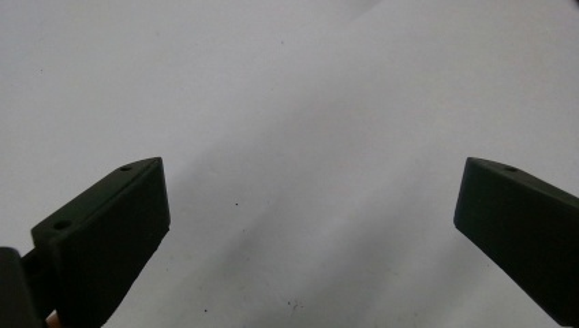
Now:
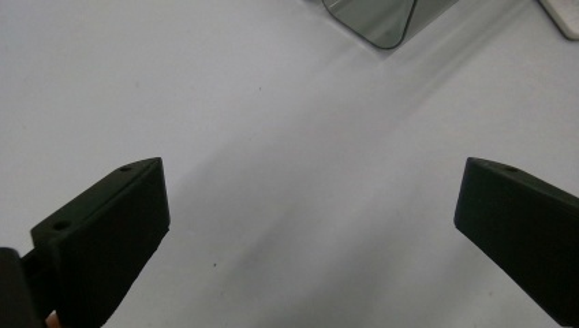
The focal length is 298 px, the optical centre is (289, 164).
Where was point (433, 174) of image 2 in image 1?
[459, 123]
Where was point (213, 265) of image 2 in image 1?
[240, 201]
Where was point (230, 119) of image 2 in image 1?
[257, 66]
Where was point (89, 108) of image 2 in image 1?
[113, 50]
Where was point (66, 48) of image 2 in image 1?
out of view
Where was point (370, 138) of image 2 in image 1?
[397, 89]
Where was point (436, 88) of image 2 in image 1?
[462, 44]
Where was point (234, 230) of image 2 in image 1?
[261, 169]
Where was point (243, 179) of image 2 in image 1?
[271, 122]
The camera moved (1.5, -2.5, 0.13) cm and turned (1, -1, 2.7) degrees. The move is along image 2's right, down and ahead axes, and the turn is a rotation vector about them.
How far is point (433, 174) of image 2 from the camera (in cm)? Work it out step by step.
In image 1: (459, 123)
Lens distortion: small
Without the rotation = (459, 123) rotated by (-1, 1, -2.7) degrees = (464, 120)
Parallax in y = 120 - 174 = -54 px
Pixels from centre = 120 - 164 = -44 px
Depth = (focal length * move down - pixels from centre * move ahead) / parallax = (298 * (-2.5) - (-44) * 0.13) / (-54) = (-745 - (-5.72)) / (-54) = -739.28 / (-54) = 13.7 cm
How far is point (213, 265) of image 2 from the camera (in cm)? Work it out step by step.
In image 1: (240, 201)
Lens distortion: small
Without the rotation = (240, 201) rotated by (-1, 1, -2.7) degrees = (247, 208)
Parallax in y = 208 - 265 = -57 px
Pixels from centre = 208 - 164 = 44 px
Depth = (focal length * move down - pixels from centre * move ahead) / parallax = (298 * (-2.5) - 44 * 0.13) / (-57) = (-745 - 5.72) / (-57) = -750.72 / (-57) = 13.2 cm
